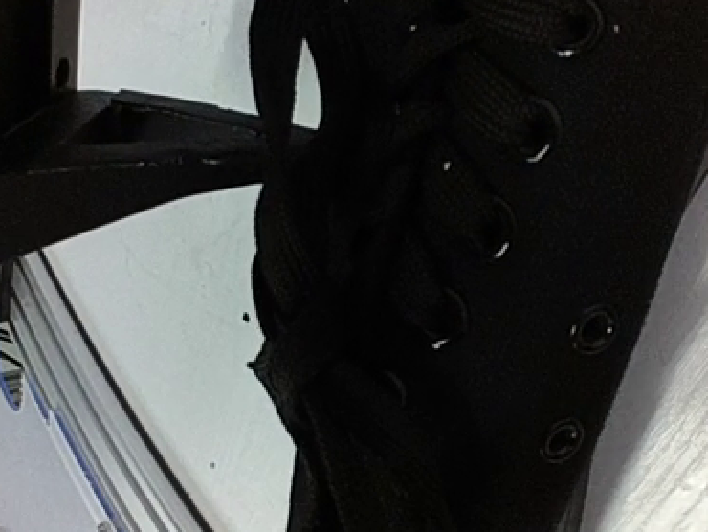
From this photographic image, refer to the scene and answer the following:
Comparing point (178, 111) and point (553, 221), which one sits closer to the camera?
point (553, 221)

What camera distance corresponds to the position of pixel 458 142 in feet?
0.325

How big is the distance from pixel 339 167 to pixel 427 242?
21 mm

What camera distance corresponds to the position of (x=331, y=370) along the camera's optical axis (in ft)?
0.327

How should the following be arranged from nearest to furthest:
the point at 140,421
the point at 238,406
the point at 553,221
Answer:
the point at 553,221
the point at 238,406
the point at 140,421

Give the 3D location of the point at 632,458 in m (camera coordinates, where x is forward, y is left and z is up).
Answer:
(0.133, -0.061, -0.043)

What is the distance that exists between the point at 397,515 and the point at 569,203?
52 millimetres

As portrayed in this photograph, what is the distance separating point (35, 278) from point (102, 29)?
0.535 ft

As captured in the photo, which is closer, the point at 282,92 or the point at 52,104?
the point at 282,92

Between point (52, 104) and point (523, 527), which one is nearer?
point (523, 527)

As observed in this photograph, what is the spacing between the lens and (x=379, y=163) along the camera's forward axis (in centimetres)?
10.7

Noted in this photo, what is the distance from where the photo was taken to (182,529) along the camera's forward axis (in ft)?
0.903

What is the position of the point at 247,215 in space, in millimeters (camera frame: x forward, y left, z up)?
(220, 36, 17)

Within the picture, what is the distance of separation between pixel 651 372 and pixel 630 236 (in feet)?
0.169

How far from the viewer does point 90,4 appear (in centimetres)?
30.2

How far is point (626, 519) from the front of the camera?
0.444 ft

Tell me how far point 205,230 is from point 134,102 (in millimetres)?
93

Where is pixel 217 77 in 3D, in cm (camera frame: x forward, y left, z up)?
(22.4, 4.9, 6.6)

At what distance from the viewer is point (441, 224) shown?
0.101m

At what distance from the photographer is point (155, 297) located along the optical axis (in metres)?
0.278

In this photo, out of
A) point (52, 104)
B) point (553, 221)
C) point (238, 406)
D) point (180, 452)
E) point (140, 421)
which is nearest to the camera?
point (553, 221)

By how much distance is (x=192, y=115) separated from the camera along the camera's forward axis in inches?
5.76

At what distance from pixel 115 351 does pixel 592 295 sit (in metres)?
0.277
